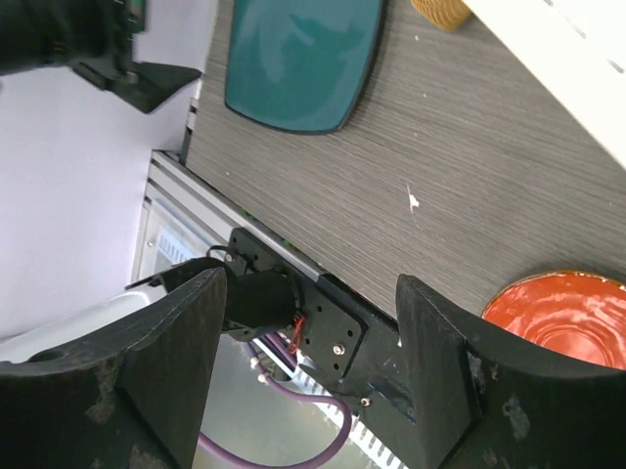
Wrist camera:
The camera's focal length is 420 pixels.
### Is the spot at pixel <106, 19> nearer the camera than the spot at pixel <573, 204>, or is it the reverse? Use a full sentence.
Between the spot at pixel <106, 19> and the spot at pixel <573, 204>, the lens is nearest to the spot at pixel <573, 204>.

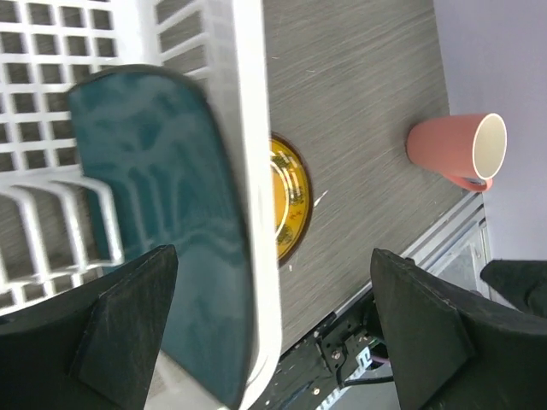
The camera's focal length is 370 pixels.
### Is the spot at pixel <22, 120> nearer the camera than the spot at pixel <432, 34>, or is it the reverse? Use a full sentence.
Between the spot at pixel <22, 120> and the spot at pixel <432, 34>, the lens is nearest to the spot at pixel <22, 120>.

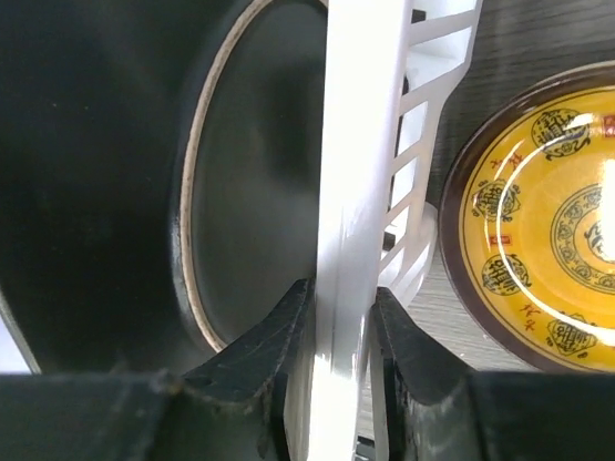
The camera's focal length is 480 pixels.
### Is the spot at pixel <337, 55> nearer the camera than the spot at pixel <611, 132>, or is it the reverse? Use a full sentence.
Between the spot at pixel <337, 55> and the spot at pixel <611, 132>, the lens is nearest to the spot at pixel <337, 55>.

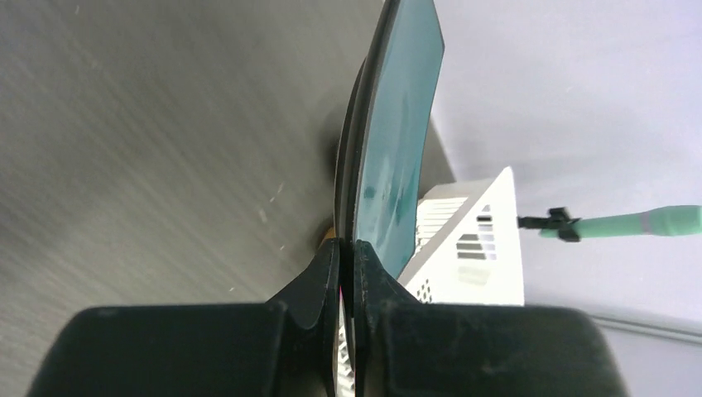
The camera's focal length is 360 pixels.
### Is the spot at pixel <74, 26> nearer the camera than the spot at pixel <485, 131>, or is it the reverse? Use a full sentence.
Between the spot at pixel <74, 26> and the spot at pixel <485, 131>, the lens is nearest to the spot at pixel <74, 26>.

